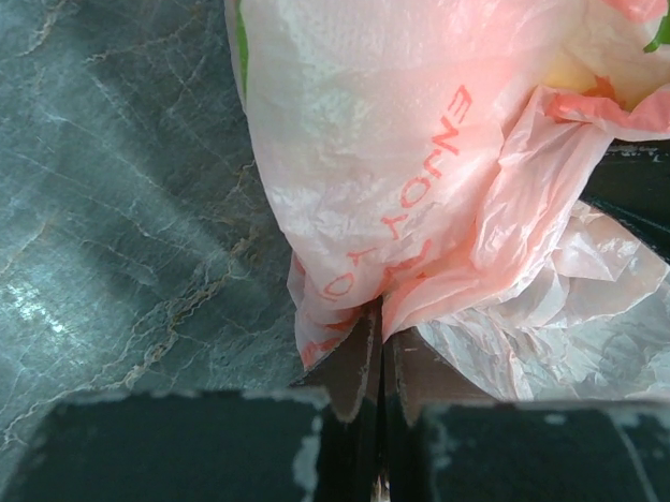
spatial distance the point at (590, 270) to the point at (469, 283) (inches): 2
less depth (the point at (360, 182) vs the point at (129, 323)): point at (360, 182)
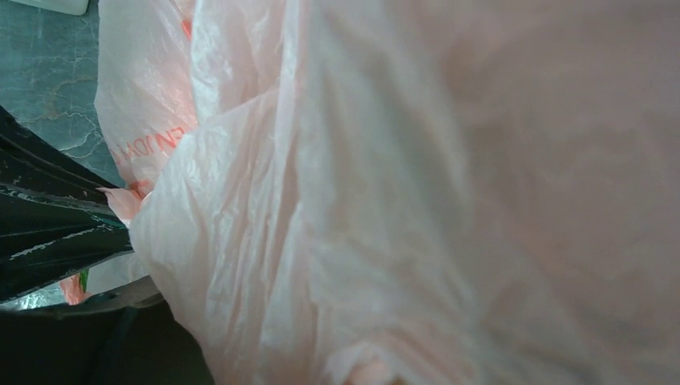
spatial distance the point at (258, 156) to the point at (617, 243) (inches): 5
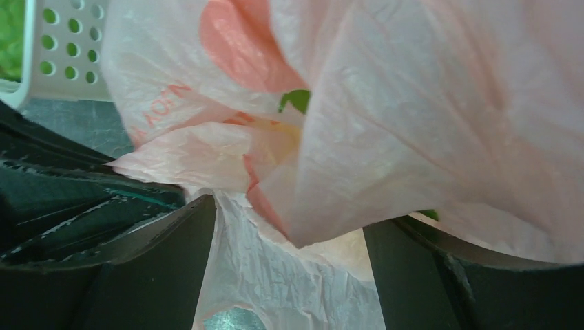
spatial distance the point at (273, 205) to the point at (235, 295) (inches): 6
